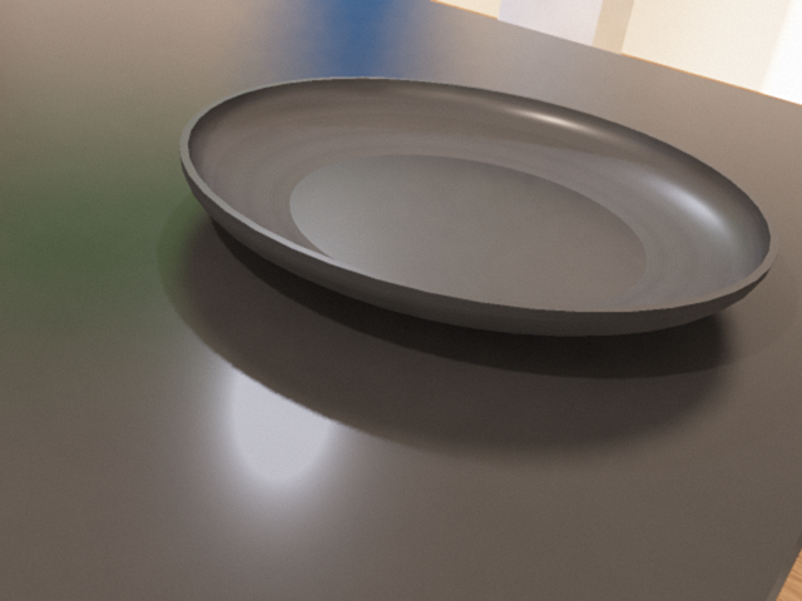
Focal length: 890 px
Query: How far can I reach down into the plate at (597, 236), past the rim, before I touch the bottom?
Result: 29 mm
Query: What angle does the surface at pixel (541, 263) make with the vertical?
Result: 90°
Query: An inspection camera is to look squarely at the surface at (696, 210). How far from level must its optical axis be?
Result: 63°
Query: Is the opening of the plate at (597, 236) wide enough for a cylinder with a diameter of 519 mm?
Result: no
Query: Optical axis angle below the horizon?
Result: 29°
